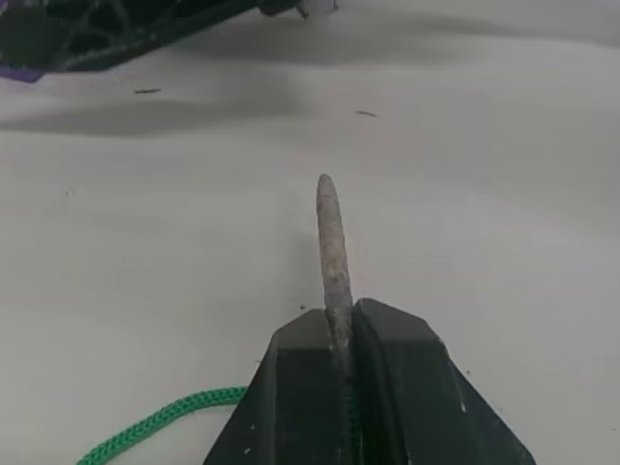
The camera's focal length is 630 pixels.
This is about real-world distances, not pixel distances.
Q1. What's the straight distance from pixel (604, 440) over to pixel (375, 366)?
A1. About 61 millimetres.

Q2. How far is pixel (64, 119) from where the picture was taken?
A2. About 167 millimetres.

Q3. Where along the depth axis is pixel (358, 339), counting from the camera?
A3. About 87 millimetres.

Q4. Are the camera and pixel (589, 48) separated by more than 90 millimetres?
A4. Yes.

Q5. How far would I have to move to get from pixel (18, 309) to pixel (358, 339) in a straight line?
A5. About 74 millimetres.

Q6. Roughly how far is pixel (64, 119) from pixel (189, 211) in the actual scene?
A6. About 51 millimetres.

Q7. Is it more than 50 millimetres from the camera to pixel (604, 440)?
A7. Yes.

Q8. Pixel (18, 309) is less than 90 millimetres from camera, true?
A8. No.

